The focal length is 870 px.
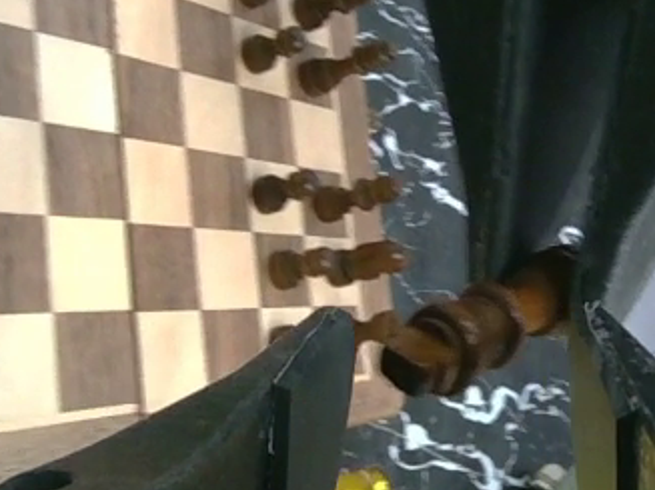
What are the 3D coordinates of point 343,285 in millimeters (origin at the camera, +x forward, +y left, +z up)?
(386, -9, -17)

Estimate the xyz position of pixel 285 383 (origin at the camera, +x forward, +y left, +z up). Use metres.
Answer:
(0.108, 0.004, -0.017)

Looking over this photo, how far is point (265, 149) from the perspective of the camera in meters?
0.373

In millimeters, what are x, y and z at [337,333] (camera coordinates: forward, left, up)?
(131, -2, -13)

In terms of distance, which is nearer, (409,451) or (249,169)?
(249,169)

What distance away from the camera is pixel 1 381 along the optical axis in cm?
27.2

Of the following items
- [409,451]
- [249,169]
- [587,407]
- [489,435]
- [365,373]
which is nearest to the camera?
[587,407]

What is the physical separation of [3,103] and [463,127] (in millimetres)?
175

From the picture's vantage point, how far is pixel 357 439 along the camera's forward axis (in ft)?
1.374

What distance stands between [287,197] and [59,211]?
9.0 centimetres

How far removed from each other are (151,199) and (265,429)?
237 millimetres

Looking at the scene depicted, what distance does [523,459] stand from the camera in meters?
0.528

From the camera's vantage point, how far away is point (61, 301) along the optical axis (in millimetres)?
291

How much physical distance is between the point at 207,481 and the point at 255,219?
0.932ft

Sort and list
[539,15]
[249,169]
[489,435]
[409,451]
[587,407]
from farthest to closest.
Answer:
[489,435] → [409,451] → [249,169] → [539,15] → [587,407]

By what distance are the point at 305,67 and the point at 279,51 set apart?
0.070 feet

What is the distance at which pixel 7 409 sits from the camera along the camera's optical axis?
272mm

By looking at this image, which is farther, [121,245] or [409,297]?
[409,297]

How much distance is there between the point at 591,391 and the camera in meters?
0.104

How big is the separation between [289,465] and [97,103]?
0.239 metres

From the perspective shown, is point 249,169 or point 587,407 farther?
point 249,169

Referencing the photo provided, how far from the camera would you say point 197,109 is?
0.349 m

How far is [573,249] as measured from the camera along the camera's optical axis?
16.8 centimetres
